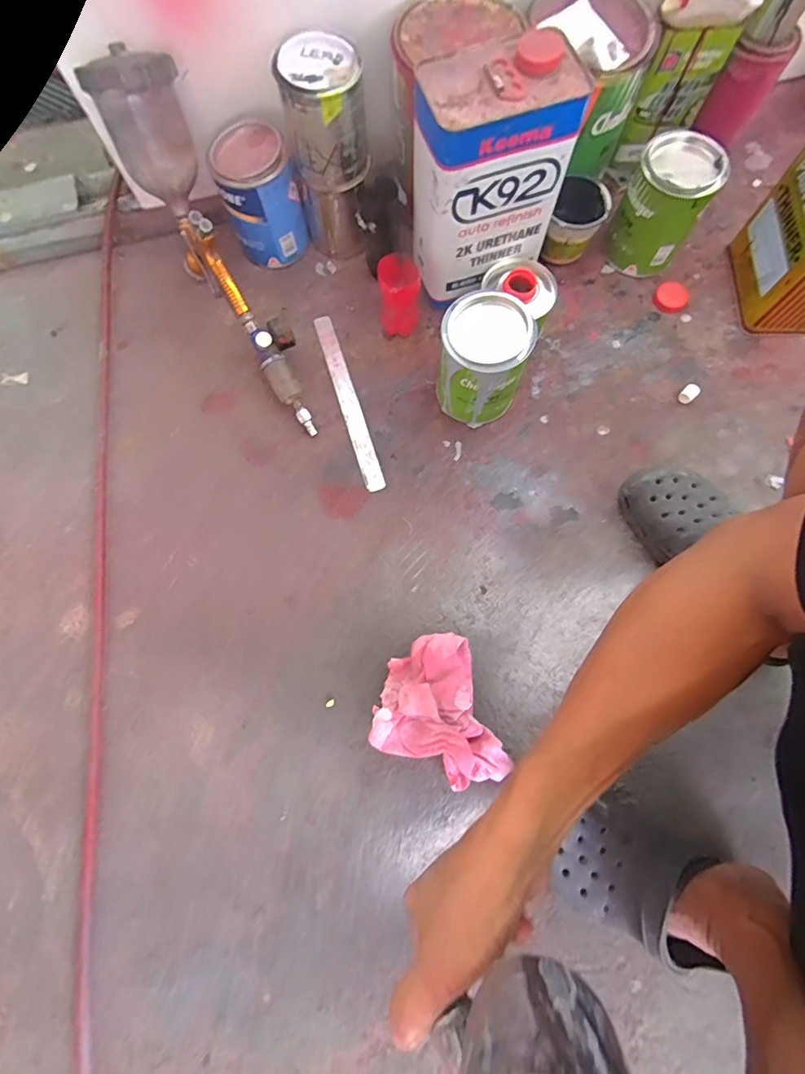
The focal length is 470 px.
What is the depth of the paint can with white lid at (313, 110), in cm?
57.7
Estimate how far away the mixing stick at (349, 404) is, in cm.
66.3
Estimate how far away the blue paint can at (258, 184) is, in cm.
66.3
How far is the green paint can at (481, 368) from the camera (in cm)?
59.7
